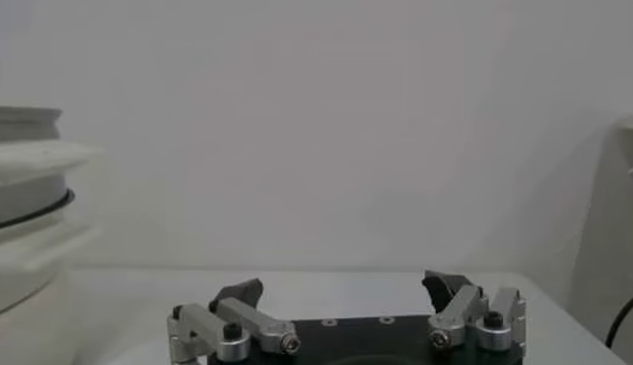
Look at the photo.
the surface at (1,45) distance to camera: 21 in
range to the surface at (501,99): 18 in
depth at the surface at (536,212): 19 in
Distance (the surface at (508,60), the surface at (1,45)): 25 in
